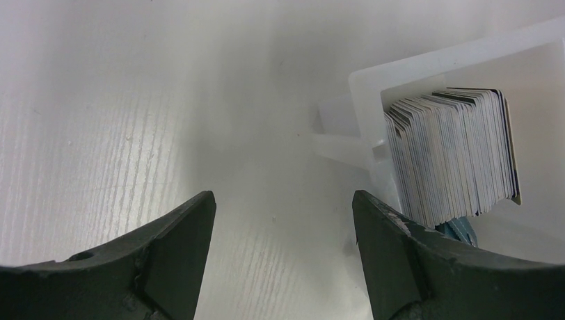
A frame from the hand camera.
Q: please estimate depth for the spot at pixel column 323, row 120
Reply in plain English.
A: The z-distance from the camera to the spot at pixel column 323, row 120 is 7.8 inches.
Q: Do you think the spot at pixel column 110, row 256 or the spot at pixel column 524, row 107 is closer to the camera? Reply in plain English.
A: Of the spot at pixel column 110, row 256 and the spot at pixel column 524, row 107, the one in front from the camera's view is the spot at pixel column 110, row 256.
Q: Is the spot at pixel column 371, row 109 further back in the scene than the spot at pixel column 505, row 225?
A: no
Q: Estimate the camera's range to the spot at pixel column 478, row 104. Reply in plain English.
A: From the lens, the spot at pixel column 478, row 104 is about 5.2 inches away.
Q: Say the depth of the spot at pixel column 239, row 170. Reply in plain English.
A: The spot at pixel column 239, row 170 has a depth from the camera of 7.5 inches.
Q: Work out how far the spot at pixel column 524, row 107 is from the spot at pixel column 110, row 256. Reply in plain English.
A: The real-world distance between the spot at pixel column 524, row 107 and the spot at pixel column 110, row 256 is approximately 8.1 inches.
